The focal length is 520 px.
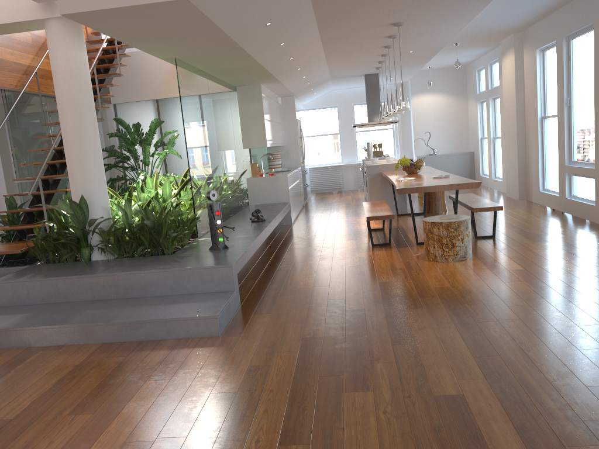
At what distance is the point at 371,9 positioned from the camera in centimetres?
515

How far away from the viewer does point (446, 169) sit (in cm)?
1214

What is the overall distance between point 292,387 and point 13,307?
284 cm

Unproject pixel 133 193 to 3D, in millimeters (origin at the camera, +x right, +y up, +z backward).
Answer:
(-1851, 348, -5770)

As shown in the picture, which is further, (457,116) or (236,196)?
(457,116)

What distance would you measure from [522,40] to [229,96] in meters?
4.76

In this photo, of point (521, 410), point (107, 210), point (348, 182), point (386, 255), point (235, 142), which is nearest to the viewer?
point (521, 410)

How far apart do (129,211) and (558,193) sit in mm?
5932

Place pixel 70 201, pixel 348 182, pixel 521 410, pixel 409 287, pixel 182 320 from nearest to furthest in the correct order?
pixel 521 410, pixel 182 320, pixel 409 287, pixel 70 201, pixel 348 182

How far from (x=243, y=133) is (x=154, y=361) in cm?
553

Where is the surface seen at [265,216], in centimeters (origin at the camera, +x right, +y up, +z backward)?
(-45, 10, -688)

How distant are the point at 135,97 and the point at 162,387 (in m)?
7.10

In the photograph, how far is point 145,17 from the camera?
3.71m

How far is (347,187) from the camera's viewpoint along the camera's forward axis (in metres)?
13.4

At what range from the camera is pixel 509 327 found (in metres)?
3.29

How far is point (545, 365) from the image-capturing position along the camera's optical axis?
273 cm

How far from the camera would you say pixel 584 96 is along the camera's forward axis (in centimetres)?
650

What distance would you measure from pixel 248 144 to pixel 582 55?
480 centimetres

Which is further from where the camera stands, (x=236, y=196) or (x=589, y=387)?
(x=236, y=196)

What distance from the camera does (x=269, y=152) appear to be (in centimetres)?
1081

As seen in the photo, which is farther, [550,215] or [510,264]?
[550,215]

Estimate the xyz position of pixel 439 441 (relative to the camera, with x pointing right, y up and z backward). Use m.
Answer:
(0.58, -0.90, -2.15)

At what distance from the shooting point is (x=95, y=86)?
7184 millimetres
